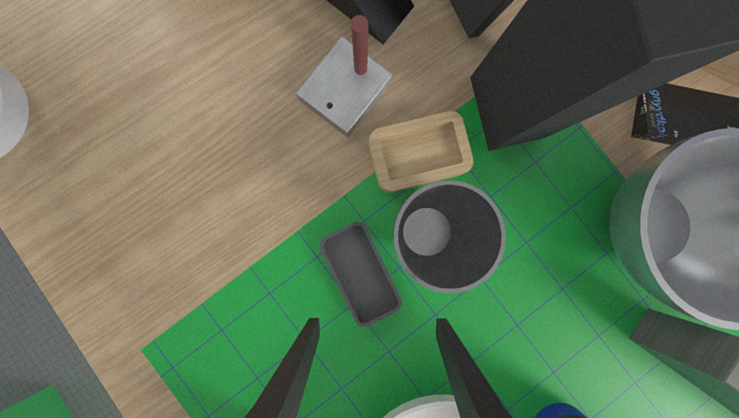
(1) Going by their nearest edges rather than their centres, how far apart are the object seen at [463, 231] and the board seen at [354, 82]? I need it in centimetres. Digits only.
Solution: 7.6
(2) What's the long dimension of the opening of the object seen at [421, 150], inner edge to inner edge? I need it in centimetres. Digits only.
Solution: 6.2
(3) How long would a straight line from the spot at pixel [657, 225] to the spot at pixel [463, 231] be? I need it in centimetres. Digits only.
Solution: 17.0
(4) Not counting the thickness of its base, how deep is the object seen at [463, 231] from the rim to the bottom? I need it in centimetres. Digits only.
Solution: 6.5
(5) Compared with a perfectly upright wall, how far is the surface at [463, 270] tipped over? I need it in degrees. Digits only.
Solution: 8
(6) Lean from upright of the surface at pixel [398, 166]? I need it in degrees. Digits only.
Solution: 90
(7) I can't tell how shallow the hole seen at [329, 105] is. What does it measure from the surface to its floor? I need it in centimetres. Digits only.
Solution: 1.0
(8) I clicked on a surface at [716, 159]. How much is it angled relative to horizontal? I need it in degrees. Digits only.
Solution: 63
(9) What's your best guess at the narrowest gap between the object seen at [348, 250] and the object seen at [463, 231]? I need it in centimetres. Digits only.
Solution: 1.8
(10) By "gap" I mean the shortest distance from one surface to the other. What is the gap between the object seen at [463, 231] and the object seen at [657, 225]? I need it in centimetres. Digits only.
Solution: 9.2
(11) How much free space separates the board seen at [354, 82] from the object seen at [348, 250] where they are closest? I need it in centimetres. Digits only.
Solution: 7.3
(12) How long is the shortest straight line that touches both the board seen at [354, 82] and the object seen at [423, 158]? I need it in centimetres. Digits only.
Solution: 1.6
